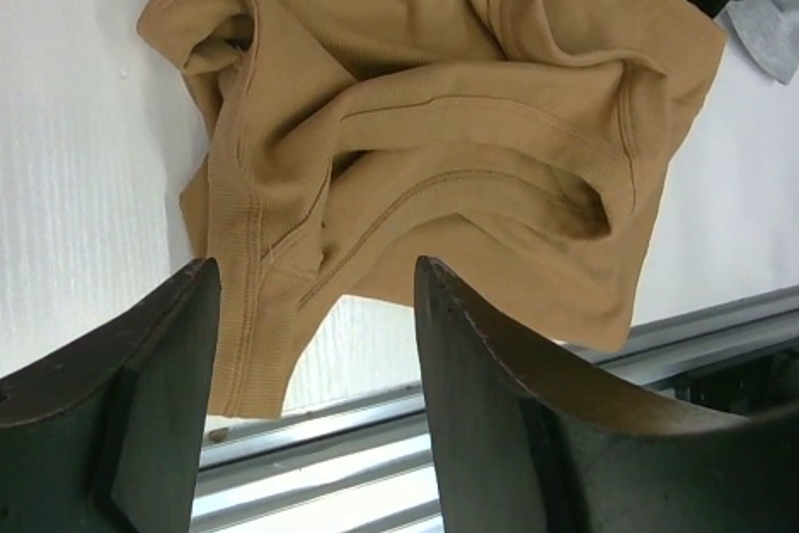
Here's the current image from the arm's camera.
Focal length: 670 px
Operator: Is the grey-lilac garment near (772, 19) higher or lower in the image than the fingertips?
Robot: higher
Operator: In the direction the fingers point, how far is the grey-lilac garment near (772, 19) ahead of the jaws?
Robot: 11.0 inches
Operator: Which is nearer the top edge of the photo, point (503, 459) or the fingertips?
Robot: the fingertips
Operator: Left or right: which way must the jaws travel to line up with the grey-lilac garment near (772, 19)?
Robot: right
